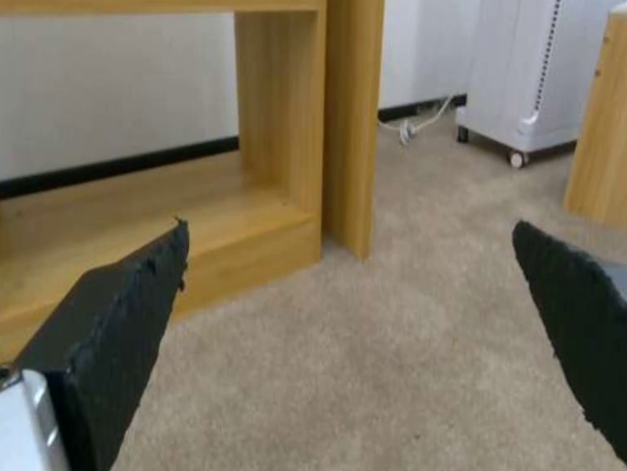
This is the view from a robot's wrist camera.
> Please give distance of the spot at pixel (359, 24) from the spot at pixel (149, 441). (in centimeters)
About 60.9 centimeters.
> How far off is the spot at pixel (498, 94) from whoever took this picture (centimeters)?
About 132.6 centimeters.
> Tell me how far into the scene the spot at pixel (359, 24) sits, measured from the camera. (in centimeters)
About 72.5 centimeters.
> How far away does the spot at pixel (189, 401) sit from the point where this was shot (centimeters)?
About 58.3 centimeters.
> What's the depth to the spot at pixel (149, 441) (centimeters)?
About 53.4 centimeters.
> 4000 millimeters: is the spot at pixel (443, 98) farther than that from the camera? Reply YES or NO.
NO.
